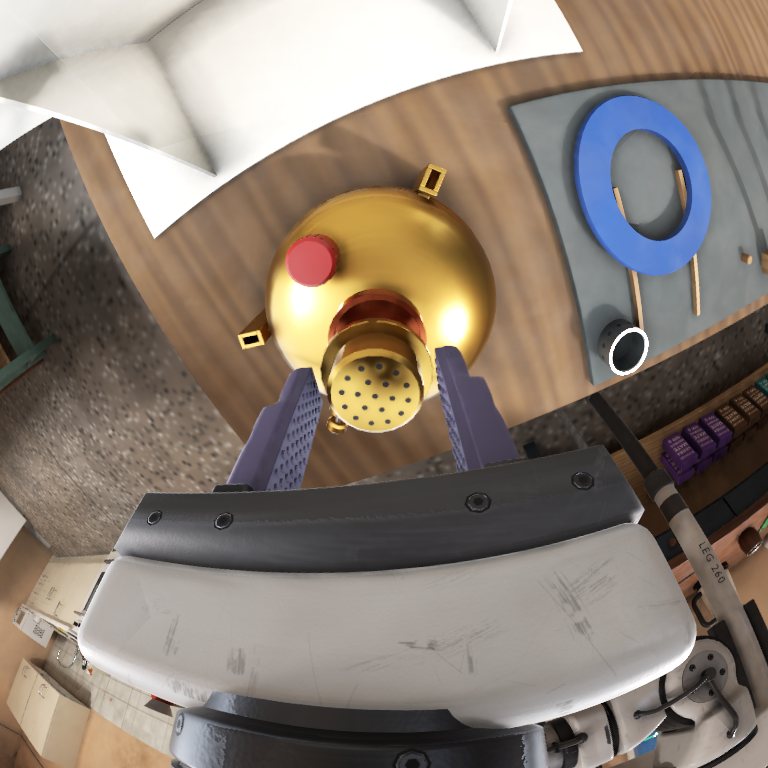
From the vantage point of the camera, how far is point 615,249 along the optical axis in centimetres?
23.1

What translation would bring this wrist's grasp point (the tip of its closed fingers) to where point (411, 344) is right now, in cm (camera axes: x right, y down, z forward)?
(1.5, -1.3, -0.6)

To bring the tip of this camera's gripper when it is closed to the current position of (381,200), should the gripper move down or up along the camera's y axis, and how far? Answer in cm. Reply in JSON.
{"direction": "up", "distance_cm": 10.8}

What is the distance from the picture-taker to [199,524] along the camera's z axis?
0.202 feet

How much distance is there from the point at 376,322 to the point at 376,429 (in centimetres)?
4.5

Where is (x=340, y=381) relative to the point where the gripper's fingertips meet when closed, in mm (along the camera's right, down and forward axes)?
(-14, 2, -17)

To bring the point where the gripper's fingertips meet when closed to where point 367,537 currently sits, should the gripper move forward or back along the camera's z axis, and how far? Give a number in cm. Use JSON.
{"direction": "back", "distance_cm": 9.8}

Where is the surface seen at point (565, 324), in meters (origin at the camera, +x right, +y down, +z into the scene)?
(0.173, -0.057, 0.294)

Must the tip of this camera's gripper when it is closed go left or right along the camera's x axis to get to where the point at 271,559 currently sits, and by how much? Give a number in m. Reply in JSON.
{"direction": "left", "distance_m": 0.016}

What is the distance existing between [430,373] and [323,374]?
0.158 feet

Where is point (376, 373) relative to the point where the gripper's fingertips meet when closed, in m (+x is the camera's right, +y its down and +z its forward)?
(0.001, -0.001, -0.019)

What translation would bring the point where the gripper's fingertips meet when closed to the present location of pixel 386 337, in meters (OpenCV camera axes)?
(0.005, -0.016, -0.011)

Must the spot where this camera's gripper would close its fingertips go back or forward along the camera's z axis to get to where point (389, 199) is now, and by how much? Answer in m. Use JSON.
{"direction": "forward", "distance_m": 0.038}

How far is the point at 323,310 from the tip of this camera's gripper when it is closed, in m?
0.077

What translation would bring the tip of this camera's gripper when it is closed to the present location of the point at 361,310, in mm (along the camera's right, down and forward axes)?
(-9, -37, 33)

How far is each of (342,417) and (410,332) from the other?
4.6 centimetres

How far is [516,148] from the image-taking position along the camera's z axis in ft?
0.715

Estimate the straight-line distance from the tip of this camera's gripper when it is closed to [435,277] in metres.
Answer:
0.084

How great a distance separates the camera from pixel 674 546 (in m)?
0.730

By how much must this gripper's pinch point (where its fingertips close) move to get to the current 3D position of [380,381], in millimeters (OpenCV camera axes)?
(2, 2, -18)
